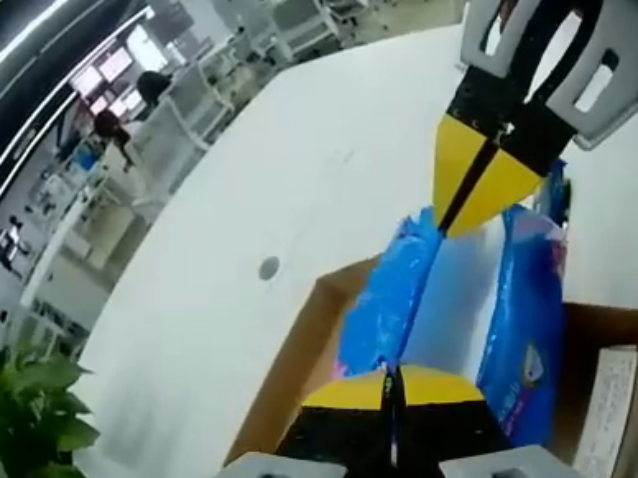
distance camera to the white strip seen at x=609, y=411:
0.135 meters
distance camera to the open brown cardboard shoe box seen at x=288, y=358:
0.338 meters
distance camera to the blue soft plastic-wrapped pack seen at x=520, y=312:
0.121 meters
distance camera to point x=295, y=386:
0.333 meters
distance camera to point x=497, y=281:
0.133 meters
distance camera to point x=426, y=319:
0.132 meters
